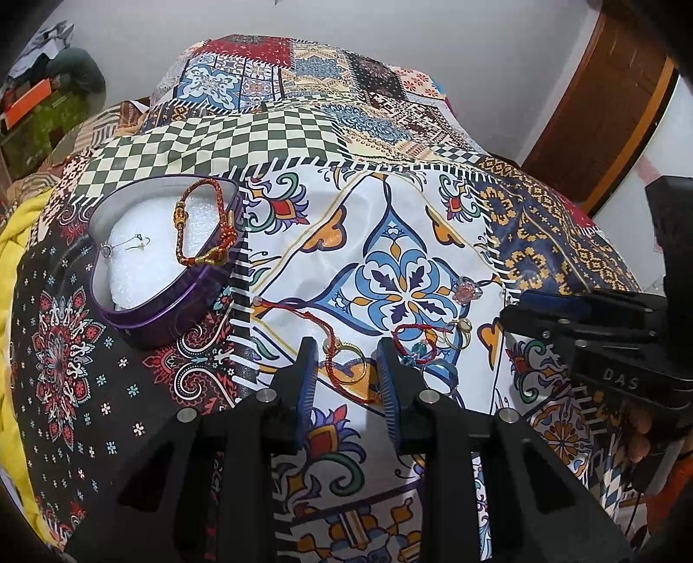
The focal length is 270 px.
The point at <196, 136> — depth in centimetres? Roughly 18.8 centimeters.
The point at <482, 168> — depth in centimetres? Looks like 29.3 centimeters.
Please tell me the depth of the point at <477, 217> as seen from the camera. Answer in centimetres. I'd estimate 20.6 centimeters.
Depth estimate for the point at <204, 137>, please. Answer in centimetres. About 18.5 centimeters from the camera.
